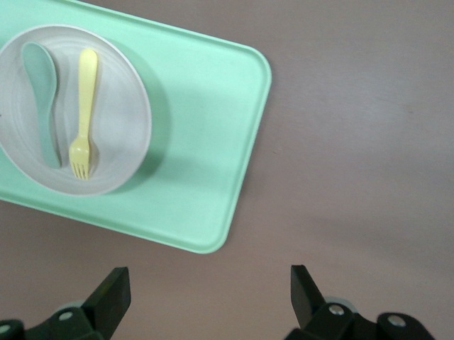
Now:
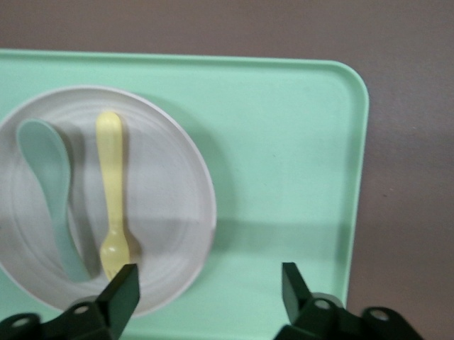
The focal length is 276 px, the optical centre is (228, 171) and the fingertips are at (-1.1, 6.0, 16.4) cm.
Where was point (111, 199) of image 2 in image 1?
[82, 113]
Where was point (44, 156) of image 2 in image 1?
[39, 71]
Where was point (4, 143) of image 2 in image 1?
[11, 55]
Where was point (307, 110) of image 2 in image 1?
[230, 79]
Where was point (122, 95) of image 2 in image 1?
[100, 40]
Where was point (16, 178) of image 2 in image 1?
[17, 83]
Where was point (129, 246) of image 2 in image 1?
[91, 150]
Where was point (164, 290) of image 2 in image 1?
[104, 186]
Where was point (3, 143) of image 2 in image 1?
[10, 55]
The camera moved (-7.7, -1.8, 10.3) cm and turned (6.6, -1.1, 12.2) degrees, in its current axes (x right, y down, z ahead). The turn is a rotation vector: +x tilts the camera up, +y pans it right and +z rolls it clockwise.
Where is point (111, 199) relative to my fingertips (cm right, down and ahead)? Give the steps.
Same point in image 1: (82, 113)
Lens distortion: small, but the parallax is too slight for a reliable depth
Depth by eye ≈ 23.4 cm
Right of the camera ≈ -10.1 cm
Down from the camera ≈ 2.4 cm
Offset = (right, down, depth) − fingertips = (-10.1, 2.4, 23.4) − (-1.1, 6.0, 16.4) = (-9.0, -3.6, 7.0) cm
Is that point where the fingertips would close? no
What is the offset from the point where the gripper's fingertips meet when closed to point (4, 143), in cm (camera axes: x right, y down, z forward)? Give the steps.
Same point in image 1: (11, 55)
Lens distortion: small
Corrected for the turn = (11, 55) rotated by (-6.6, 1.1, -12.2) degrees = (11, 137)
Parallax in x = 11 − 4 = 7 px, too small to triangulate
Depth by eye ≈ 21.8 cm
Right of the camera ≈ -18.0 cm
Down from the camera ≈ -2.2 cm
Offset = (right, down, depth) − fingertips = (-18.0, -2.2, 21.8) − (-1.1, 6.0, 16.4) = (-16.9, -8.2, 5.4) cm
Is that point where the fingertips would close? no
